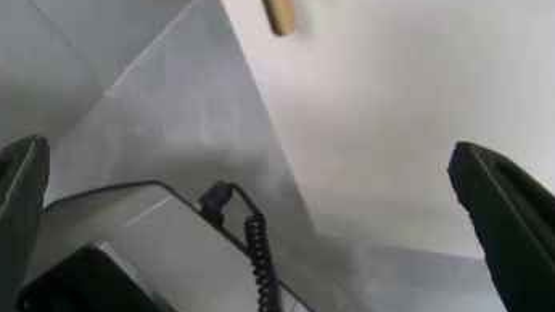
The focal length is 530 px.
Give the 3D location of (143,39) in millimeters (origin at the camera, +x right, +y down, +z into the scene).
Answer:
(-240, -209, 929)

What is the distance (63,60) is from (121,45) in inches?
4.26

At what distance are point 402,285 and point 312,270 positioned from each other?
115 mm

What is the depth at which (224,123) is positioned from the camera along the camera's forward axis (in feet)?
2.747

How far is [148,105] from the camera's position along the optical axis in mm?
891

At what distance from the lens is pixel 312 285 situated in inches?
27.78

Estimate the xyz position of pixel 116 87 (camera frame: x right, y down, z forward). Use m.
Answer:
(-0.290, -0.123, 0.924)

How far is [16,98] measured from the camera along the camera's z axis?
81.8cm

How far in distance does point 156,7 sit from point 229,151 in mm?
307

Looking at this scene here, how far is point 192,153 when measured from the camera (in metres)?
0.831

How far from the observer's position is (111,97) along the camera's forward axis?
0.920 m

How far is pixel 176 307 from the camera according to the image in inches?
22.23

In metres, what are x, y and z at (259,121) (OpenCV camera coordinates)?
(-0.029, -0.053, 0.821)

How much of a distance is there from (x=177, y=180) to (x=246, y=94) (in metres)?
0.177

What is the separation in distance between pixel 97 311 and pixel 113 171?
0.312 meters

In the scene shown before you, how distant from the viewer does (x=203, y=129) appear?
84.4 centimetres

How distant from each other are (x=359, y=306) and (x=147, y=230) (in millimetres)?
285

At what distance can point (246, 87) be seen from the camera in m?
0.848
